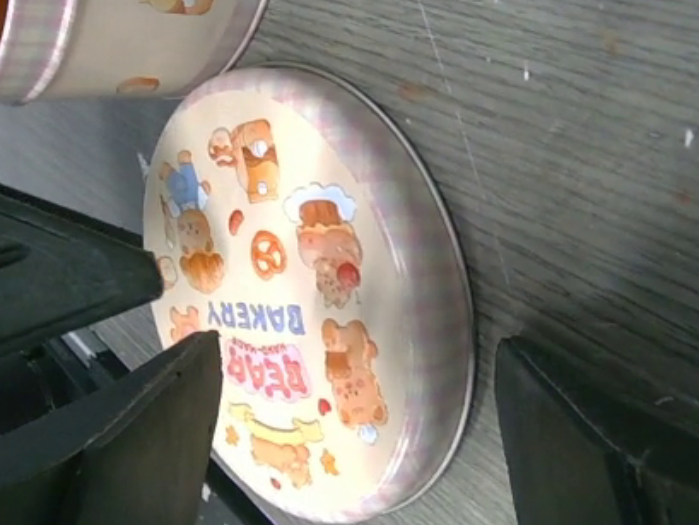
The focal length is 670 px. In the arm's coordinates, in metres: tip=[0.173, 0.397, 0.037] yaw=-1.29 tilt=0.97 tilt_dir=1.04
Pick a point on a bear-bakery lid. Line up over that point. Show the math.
Bear-bakery lid: at (301, 236)
Where the gripper would land: (391, 338)
Gap right in the picture ≈ -0.031 m
Gap up in the picture ≈ 0.019 m
Picture right, in the arm's axes = (cos(yaw), sin(yaw)) = (cos(-1.29), sin(-1.29)) = (0.277, -0.961)
Picture up, in the arm's axes = (-sin(yaw), cos(yaw)) = (0.961, 0.277)
Move = gap right × picture right + gap up × picture up = -0.031 × (0.277, -0.961) + 0.019 × (0.961, 0.277) = (0.010, 0.035) m
New position = tip + move = (0.173, 0.397) + (0.010, 0.035) = (0.183, 0.432) m
Distance to move = √(0.010² + 0.035²) = 0.036 m
Lined up to begin with (within 0.02 m)? 0.036 ≥ 0.02, so no
